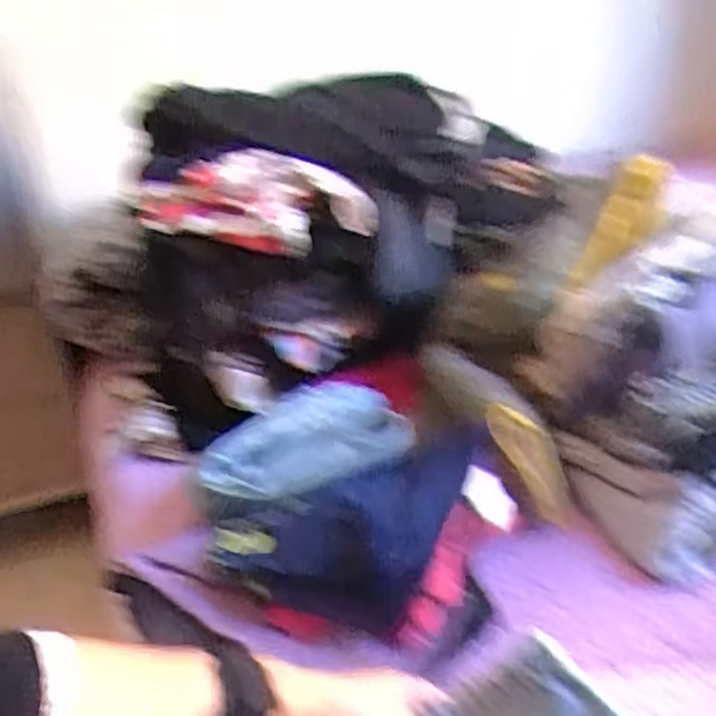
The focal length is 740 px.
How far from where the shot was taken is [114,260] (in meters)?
0.988

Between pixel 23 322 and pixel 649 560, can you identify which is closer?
pixel 649 560

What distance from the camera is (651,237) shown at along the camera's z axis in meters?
0.776

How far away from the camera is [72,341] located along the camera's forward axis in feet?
3.535

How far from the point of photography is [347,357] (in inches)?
33.50

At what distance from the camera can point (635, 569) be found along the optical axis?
61.8cm

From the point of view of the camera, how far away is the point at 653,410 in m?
0.660

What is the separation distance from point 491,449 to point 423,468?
65mm

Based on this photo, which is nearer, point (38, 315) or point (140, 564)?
point (140, 564)

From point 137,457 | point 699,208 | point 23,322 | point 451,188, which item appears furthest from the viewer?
point 23,322

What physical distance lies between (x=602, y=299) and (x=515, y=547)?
244mm

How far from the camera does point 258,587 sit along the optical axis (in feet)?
1.872

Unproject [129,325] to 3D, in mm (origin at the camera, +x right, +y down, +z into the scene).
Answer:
(-303, -44, 985)

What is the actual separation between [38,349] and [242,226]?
496mm

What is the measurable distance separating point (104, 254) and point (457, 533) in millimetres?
665

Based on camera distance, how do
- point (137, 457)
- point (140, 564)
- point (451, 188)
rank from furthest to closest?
1. point (451, 188)
2. point (137, 457)
3. point (140, 564)

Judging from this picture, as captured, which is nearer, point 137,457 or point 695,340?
point 695,340

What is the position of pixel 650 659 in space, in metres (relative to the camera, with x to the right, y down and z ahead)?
(0.220, 0.227, 0.559)

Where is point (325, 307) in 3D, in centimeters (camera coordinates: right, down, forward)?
(-3.7, -5.8, 84.5)

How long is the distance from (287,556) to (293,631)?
5.7cm

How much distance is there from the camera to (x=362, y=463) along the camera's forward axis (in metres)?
0.643

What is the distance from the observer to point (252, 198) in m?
0.764

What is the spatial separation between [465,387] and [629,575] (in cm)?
24.4
